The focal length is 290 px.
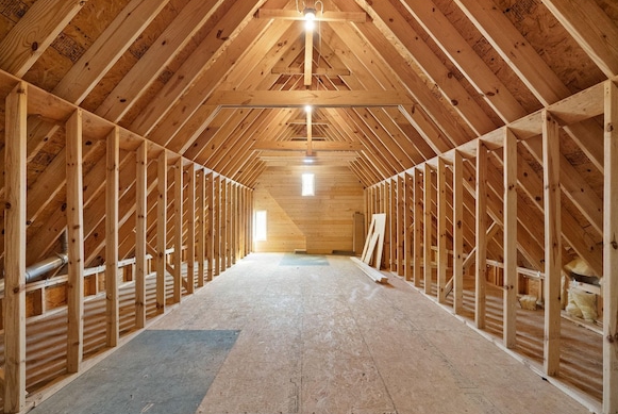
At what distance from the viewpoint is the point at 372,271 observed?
6.41 m

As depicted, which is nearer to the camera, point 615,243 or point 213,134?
point 615,243

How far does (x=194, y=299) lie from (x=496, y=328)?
412 centimetres

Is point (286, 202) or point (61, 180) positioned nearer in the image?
point (61, 180)

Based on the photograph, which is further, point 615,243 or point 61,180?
point 61,180

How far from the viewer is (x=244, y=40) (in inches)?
140

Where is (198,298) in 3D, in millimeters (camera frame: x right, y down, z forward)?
(-1752, 1454, 4516)

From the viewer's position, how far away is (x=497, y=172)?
12.2ft

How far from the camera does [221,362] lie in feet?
8.14

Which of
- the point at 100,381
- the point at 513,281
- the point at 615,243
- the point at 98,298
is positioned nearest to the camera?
the point at 615,243

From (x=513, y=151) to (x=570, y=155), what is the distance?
549mm

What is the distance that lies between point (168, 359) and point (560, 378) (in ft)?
10.6

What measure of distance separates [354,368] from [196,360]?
1.39 m

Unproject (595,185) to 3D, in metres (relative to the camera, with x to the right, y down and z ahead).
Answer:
(2.75, -0.20, 2.78)

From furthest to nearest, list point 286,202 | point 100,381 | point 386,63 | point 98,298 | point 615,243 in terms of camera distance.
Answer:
point 286,202 → point 98,298 → point 386,63 → point 100,381 → point 615,243

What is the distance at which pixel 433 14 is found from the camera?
9.03 ft

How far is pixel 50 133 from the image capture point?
245 centimetres

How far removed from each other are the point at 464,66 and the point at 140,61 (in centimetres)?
308

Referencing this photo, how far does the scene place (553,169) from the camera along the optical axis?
2.27m

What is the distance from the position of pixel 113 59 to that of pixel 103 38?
6.0 inches

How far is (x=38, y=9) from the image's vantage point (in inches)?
73.2

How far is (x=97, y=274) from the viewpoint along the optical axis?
4.69 m

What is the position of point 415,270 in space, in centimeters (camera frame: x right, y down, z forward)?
(196, 119, 529)
